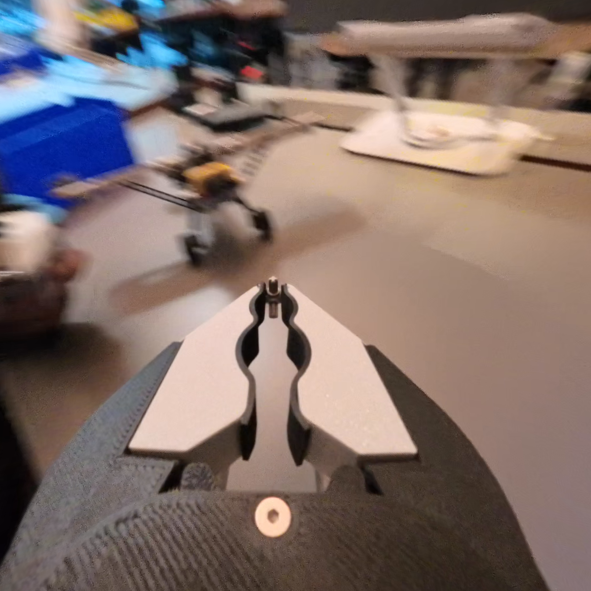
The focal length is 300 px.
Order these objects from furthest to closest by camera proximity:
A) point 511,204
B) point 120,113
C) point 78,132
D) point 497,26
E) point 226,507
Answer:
point 120,113, point 78,132, point 511,204, point 497,26, point 226,507

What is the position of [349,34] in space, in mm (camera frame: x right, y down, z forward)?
(61, -308, 378)

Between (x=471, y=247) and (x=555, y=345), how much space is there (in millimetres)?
117

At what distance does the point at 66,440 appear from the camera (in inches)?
8.01

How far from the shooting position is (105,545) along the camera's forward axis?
0.042m

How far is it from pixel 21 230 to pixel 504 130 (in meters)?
0.583

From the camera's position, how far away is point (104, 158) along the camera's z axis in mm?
481

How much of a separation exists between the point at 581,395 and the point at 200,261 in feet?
1.118

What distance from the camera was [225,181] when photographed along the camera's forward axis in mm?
276

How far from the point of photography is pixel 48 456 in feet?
0.642

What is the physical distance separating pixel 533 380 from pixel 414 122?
1.484ft

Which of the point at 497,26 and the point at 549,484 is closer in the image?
the point at 549,484

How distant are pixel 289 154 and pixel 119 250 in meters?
0.310

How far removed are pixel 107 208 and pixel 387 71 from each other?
1.486 ft

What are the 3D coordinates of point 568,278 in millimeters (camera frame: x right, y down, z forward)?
(229, -12, 271)

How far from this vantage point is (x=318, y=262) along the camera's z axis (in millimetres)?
316

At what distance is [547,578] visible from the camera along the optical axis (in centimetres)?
14.4

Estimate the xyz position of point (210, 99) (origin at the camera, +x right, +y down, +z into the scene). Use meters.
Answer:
(-0.230, -0.509, 0.793)

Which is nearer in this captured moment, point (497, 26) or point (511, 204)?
point (497, 26)

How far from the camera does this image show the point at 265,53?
7.692ft

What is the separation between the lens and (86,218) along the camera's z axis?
0.432m

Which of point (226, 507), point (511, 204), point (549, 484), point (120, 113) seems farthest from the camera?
point (120, 113)

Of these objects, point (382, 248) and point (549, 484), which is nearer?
point (549, 484)
